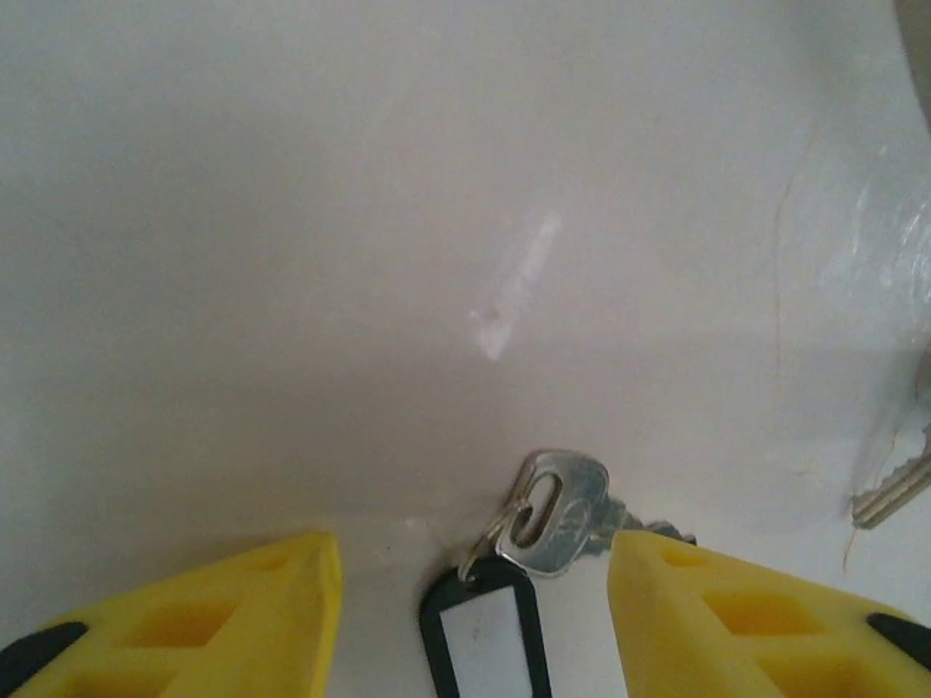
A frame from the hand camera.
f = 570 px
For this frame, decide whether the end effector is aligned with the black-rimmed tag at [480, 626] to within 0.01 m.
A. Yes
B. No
B
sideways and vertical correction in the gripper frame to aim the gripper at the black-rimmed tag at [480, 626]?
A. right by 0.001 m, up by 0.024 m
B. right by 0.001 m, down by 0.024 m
B
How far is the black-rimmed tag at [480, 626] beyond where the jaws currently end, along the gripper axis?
0.007 m
